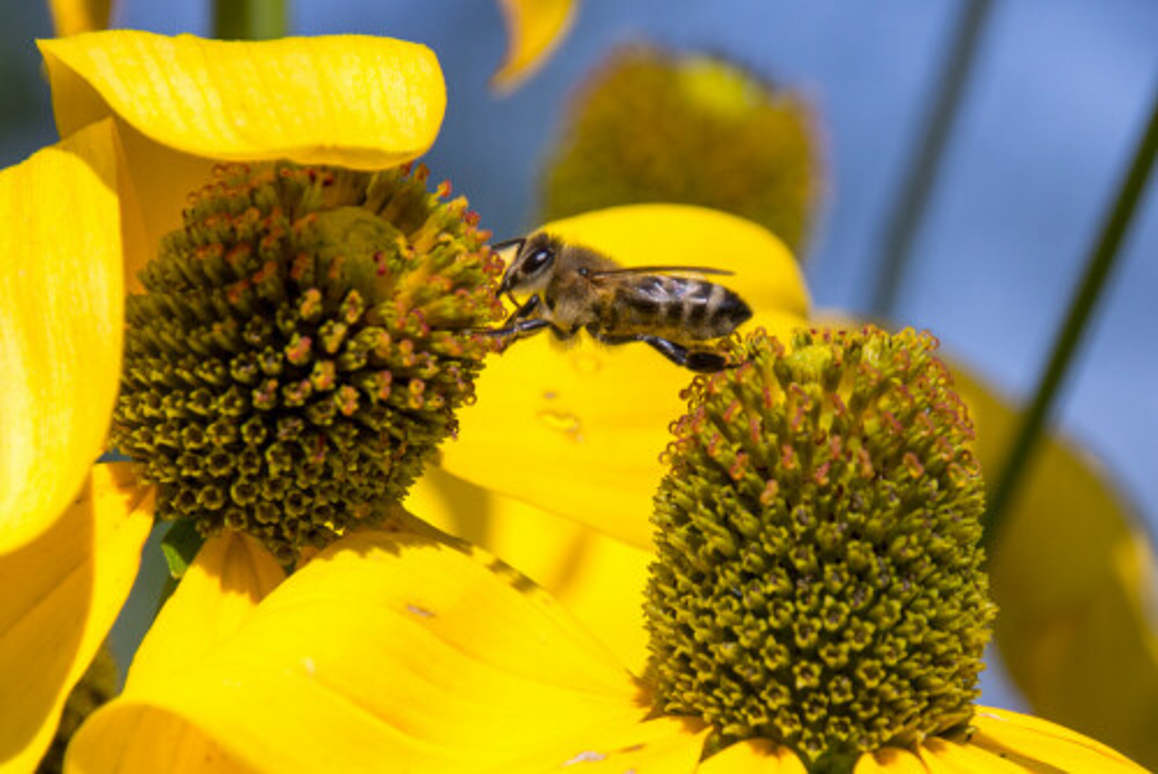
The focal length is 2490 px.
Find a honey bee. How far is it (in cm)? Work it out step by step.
Location: (617, 302)
Edges: (503, 276), (737, 325)
Size in the image = sqrt((737 - 503)^2 + (325 - 276)^2) = 239 px
Physical size ≈ 1.3 cm
Depth = focal length * physical size / size in the image = 2490 * 1.3 / 239 = 13.5 cm
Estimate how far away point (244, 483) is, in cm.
11.1
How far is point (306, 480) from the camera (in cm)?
11.1
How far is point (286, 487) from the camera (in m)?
0.111
